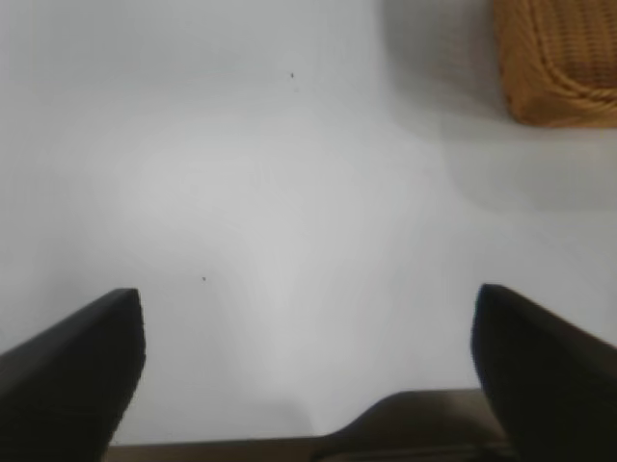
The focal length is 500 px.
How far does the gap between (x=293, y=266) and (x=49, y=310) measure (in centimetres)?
15.7

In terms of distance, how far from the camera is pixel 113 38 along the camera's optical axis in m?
0.37

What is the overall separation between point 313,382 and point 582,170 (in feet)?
0.84

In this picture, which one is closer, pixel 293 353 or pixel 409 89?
pixel 293 353

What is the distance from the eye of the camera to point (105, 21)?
0.38 m

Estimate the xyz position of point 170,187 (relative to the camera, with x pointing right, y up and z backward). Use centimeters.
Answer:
(-10.0, 2.1, -34.7)

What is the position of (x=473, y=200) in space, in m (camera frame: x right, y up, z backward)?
(0.117, 0.013, -0.367)

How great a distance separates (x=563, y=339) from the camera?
0.09 meters

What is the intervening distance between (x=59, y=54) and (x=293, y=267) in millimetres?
231

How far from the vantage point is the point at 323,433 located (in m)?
0.31

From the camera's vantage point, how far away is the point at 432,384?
32.7cm

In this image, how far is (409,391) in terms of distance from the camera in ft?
1.06

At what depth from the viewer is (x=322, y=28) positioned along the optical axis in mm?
394

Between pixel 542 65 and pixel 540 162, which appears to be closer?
pixel 542 65

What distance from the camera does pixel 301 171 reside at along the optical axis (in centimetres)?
36.0

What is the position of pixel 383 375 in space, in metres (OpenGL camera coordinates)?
(0.045, -0.103, -0.326)

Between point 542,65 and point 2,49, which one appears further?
point 2,49

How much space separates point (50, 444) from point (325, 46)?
13.96 inches

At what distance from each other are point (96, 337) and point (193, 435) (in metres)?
0.23

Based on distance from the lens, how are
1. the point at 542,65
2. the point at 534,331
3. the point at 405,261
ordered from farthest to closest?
1. the point at 405,261
2. the point at 542,65
3. the point at 534,331

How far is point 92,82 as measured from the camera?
36.2 centimetres

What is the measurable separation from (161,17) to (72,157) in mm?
127

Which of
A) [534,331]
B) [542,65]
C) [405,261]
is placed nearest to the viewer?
[534,331]
